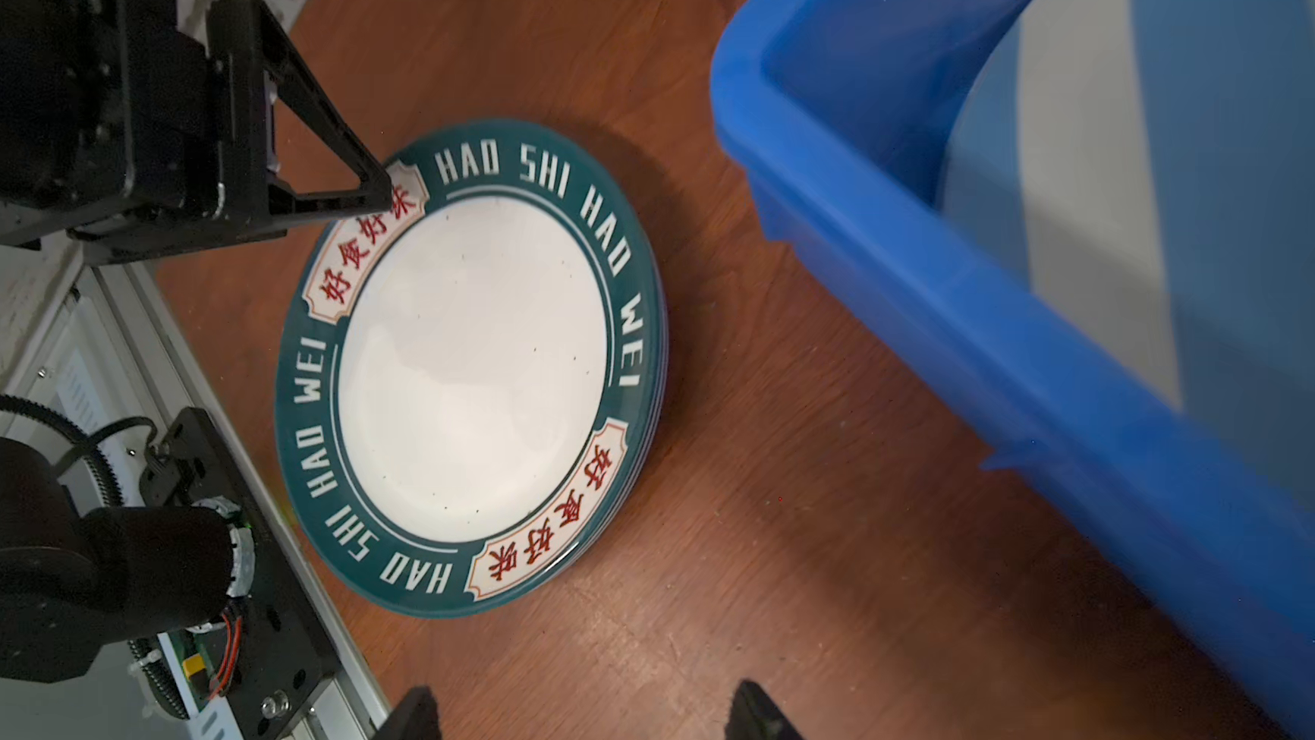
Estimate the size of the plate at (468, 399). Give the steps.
Actual size ≈ 19.5 cm
Edge pixels: (440, 617), (504, 121)
Size in the image = sqrt((504 - 440)^2 + (617 - 121)^2) = 500 px
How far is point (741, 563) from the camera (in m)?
0.190
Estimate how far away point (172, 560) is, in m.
0.254
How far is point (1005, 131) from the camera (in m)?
0.157
